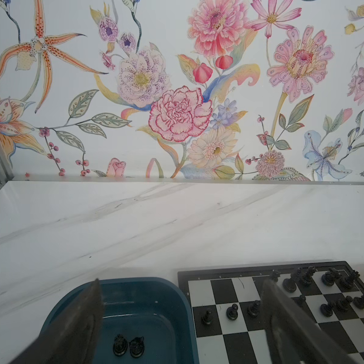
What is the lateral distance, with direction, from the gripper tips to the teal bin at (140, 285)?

2.1 inches left

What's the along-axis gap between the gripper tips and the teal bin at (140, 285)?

4.8 inches

